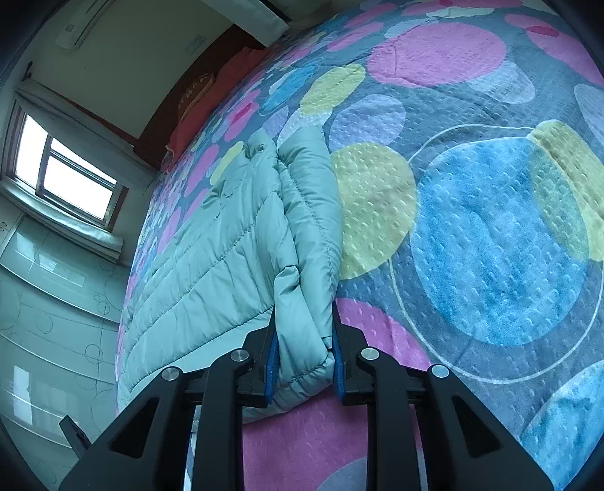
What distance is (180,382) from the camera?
0.06 meters

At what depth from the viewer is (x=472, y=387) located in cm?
6.7

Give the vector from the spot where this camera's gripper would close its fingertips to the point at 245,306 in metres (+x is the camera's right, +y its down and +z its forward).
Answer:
(-0.038, -0.004, 0.008)

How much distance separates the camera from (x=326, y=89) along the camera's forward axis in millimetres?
237

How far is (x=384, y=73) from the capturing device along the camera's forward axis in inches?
6.85

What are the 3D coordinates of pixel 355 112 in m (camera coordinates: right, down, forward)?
(0.045, -0.129, 0.180)

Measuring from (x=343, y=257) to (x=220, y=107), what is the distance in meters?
1.15

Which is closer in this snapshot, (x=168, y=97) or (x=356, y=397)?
(x=356, y=397)

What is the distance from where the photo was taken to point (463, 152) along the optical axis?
0.343 ft

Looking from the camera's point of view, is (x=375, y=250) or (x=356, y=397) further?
(x=375, y=250)

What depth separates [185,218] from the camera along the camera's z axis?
41.5cm

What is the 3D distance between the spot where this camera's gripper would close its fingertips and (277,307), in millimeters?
30

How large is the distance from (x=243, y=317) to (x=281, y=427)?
0.07 m

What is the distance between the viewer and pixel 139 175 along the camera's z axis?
55.92 inches

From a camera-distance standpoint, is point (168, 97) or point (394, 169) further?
point (168, 97)

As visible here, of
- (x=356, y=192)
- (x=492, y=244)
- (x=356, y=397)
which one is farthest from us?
(x=356, y=192)

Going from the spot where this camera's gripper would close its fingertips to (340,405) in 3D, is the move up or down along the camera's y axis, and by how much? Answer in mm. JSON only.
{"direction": "down", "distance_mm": 41}

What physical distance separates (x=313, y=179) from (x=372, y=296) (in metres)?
0.09

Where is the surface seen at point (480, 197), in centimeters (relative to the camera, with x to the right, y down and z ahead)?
(9.0, -2.9, 9.2)

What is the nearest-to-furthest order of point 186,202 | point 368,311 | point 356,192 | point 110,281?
point 368,311, point 356,192, point 186,202, point 110,281

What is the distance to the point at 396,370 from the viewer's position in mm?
66

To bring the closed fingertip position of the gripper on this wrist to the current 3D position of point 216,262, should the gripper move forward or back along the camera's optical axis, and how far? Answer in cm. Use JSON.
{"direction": "forward", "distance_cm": 3.7}

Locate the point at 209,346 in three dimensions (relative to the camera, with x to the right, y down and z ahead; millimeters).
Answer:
(-67, 65, 142)

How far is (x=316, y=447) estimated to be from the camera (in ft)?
0.30

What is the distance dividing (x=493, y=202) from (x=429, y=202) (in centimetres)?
3.8

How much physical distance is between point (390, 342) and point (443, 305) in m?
0.03
